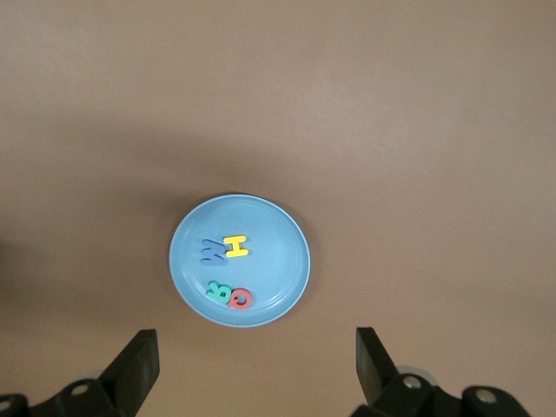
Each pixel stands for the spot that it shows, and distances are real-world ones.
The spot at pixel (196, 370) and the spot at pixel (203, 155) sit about 343 millimeters from each other.
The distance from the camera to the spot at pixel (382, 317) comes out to 511 millimeters.
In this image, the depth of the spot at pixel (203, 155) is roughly 461 millimeters.
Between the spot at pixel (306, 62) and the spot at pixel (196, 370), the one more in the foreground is the spot at pixel (306, 62).
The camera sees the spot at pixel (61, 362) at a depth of 539 millimeters.
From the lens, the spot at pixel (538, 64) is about 428 millimeters away.
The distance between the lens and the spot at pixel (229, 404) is 552 millimeters.
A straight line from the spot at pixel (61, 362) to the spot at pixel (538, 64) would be 819 millimeters long.
